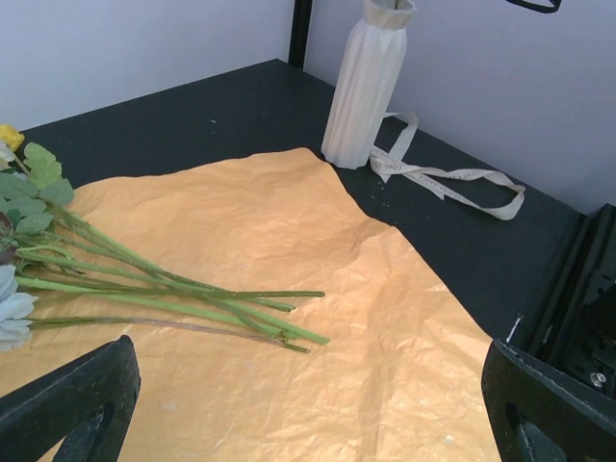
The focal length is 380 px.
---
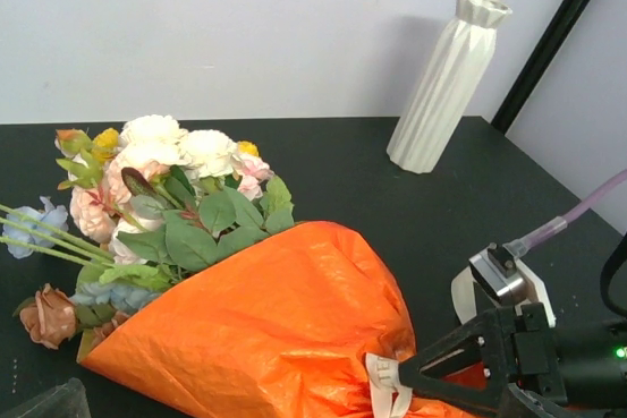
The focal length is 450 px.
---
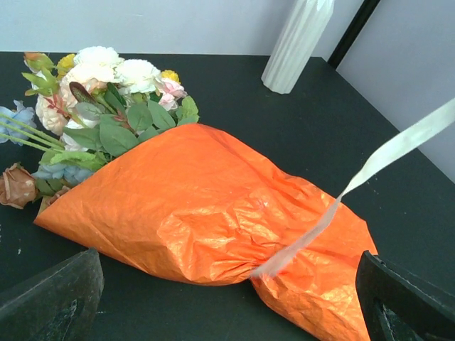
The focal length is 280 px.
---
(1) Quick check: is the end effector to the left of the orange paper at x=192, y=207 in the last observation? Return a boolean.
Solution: False
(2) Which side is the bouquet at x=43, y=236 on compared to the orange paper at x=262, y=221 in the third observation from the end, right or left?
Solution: Left.
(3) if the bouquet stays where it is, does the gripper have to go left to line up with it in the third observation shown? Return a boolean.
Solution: True
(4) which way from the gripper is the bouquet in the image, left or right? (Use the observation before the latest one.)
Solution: Left.
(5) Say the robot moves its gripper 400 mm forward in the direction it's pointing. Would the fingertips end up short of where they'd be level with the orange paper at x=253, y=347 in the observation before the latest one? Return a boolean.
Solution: False
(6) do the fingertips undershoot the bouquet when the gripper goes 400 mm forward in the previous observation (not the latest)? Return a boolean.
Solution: False
